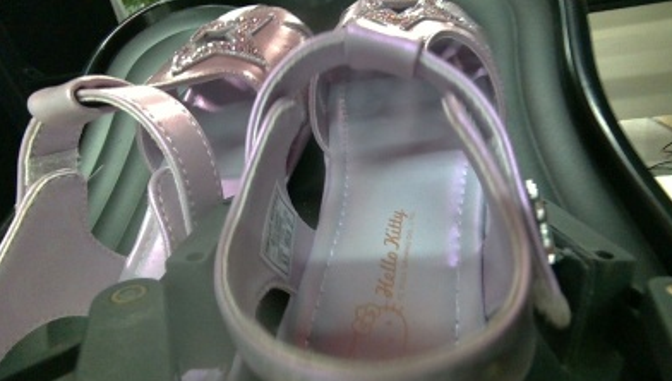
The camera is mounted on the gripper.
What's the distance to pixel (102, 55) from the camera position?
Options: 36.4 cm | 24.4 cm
24.4 cm
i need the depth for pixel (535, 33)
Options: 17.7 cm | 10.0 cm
17.7 cm
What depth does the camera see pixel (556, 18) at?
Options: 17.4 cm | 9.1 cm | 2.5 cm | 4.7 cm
17.4 cm
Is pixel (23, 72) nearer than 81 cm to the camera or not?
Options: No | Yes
No
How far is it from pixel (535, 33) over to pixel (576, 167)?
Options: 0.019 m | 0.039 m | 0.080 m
0.080 m
